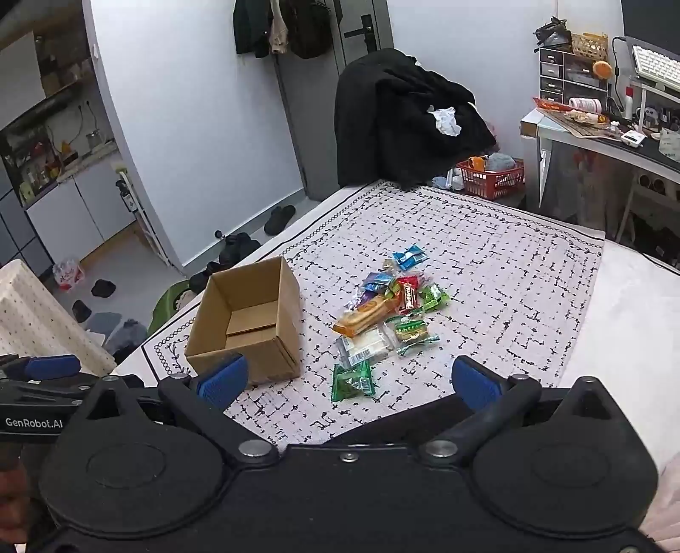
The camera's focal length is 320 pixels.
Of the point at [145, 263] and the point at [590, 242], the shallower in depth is the point at [590, 242].
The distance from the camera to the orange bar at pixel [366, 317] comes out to 17.9 in.
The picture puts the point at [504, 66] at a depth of 30.4 in.
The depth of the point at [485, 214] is 25.9 in.
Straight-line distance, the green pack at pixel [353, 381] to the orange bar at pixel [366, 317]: 3.9 in.
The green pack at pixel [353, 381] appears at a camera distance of 15.4 in.
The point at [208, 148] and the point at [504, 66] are 51.9 in apart.
